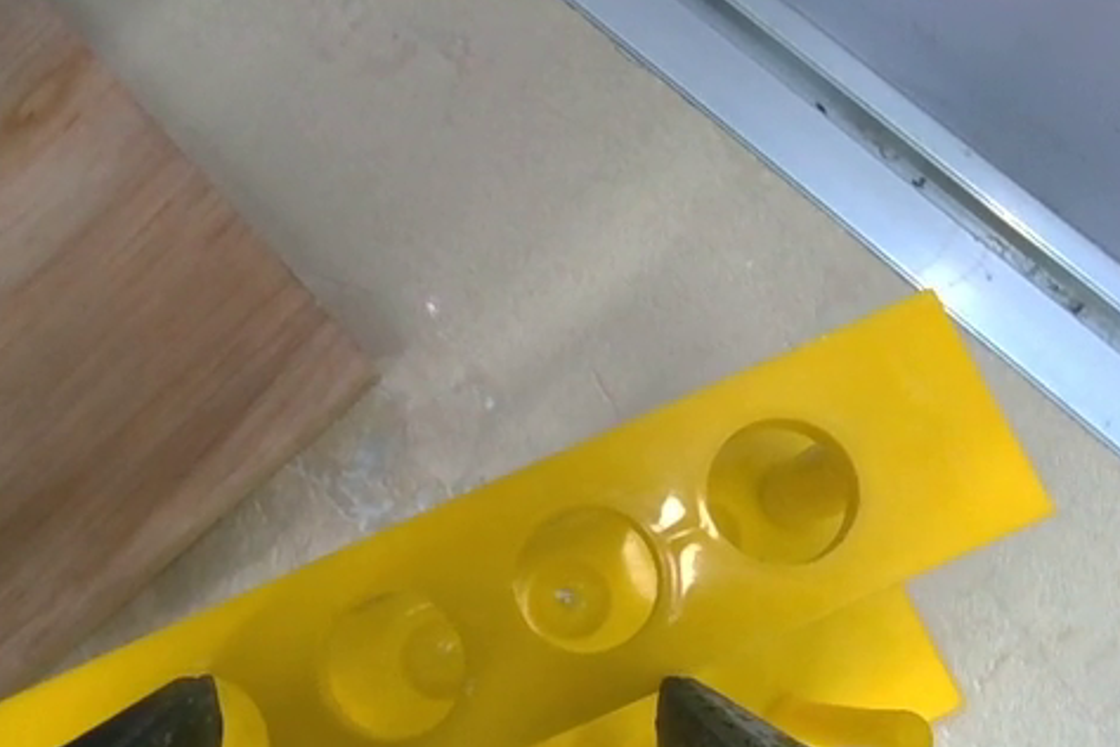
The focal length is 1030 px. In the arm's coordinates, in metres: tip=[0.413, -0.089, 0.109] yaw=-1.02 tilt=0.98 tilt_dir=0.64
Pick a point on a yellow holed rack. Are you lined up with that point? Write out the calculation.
Yellow holed rack: pixel (443, 667)
Going straight down, the gripper lands at: (436, 702)
Offset right in the image ~ 0.001 m
Offset up in the image ~ 0.005 m
Image right, in the arm's axes = (cos(yaw), sin(yaw)) = (cos(-1.02), sin(-1.02)) = (0.523, -0.852)
Image up, in the arm's axes = (-sin(yaw), cos(yaw)) = (0.852, 0.523)
Move = offset right * image right + offset up * image up = 0.001 * (0.523, -0.852) + 0.005 * (0.852, 0.523) = (0.005, 0.002) m
New position = tip + move = (0.413, -0.089) + (0.005, 0.002) = (0.418, -0.087) m
Length of the move = sqrt(0.005**2 + 0.002**2) = 0.005 m
Lined up (within 0.02 m)? 0.005 < 0.02, so yes
